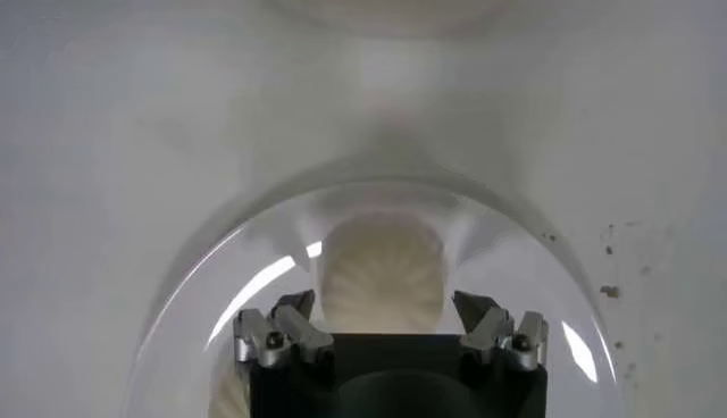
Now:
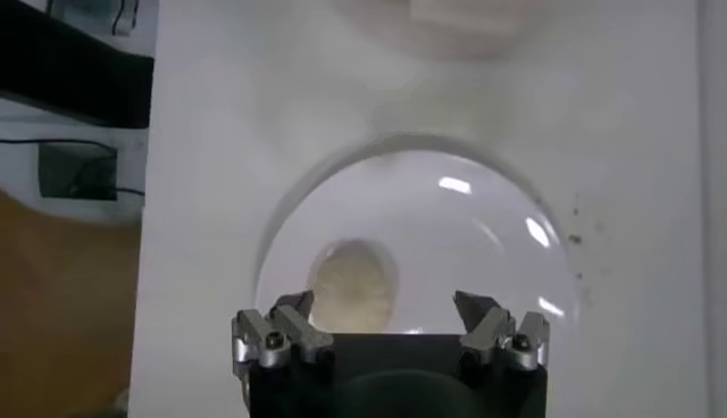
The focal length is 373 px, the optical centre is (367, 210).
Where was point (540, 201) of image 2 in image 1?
[556, 238]
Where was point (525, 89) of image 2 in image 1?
[527, 75]
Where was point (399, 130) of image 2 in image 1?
[343, 147]
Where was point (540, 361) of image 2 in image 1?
on the gripper
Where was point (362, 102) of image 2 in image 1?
[288, 110]
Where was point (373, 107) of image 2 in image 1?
[303, 116]
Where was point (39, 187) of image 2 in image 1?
out of view
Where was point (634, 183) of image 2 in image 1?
[694, 204]
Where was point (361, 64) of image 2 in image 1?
[284, 54]
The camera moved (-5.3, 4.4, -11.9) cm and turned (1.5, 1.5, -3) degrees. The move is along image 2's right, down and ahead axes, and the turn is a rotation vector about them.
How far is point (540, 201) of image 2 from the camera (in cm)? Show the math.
Same point in image 1: (556, 238)
Lens distortion: small
Corrected for the turn = (556, 238) rotated by (-1.5, -1.5, 3) degrees = (542, 257)
Parallax in y = 257 - 201 = 56 px
Pixels from centre = 257 - 210 = 47 px
Depth = (focal length * move down - pixels from centre * move ahead) / parallax = (373 * 4.4 - 47 * (-11.9)) / 56 = (1641.2 - (-559.3)) / 56 = 2200.5 / 56 = 39.3 cm
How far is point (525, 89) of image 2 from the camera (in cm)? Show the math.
Same point in image 1: (527, 75)
Lens distortion: small
Corrected for the turn = (527, 75) rotated by (-1.5, -1.5, 3) degrees = (521, 95)
Parallax in y = 95 - 89 = 6 px, too small to triangulate
Estimated depth ≈ 39.2 cm
